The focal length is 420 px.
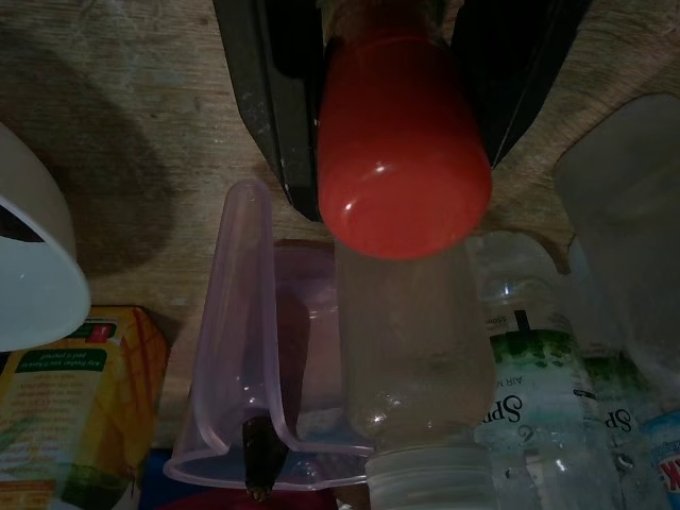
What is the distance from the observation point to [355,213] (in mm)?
65

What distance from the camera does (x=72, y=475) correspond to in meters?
0.201

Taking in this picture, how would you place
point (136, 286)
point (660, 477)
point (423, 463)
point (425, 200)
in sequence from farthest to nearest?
point (136, 286)
point (660, 477)
point (423, 463)
point (425, 200)

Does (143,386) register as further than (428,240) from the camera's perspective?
Yes

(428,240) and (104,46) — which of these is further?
(104,46)

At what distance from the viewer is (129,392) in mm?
239

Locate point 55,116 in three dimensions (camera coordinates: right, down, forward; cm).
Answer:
(-10.4, -5.3, 15.2)

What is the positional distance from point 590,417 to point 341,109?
0.166 meters

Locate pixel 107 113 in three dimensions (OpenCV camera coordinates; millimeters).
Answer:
(-85, -54, 152)

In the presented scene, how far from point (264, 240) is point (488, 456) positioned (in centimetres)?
10.4

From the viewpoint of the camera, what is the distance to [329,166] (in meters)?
0.064

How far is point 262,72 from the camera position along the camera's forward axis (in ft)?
0.203

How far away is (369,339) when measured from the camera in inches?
5.73

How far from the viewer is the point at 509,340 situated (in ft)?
0.595

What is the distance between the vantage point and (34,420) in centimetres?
21.0

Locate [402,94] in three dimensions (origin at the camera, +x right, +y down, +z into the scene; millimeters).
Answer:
(9, -25, 63)

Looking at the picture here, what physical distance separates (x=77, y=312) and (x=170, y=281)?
0.231 feet

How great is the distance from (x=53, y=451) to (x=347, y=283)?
17.1 cm

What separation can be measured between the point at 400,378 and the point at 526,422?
0.066 m

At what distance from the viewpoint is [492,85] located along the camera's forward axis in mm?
70

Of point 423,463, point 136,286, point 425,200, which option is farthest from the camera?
point 136,286

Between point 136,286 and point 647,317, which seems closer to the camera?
point 647,317

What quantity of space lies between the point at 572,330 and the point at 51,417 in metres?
0.259
